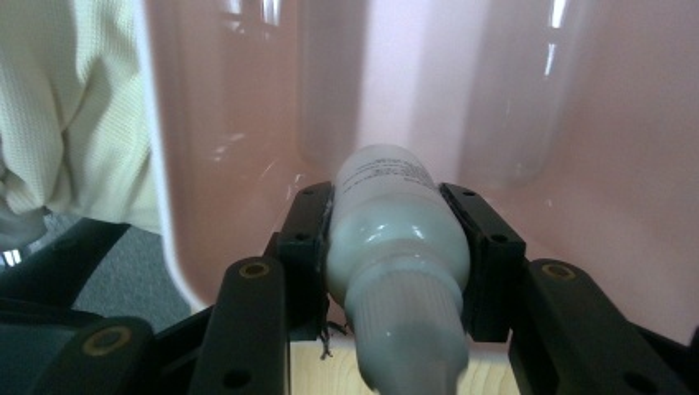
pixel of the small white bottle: 393,247
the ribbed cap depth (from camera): 6 cm.
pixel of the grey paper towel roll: Not in the image.
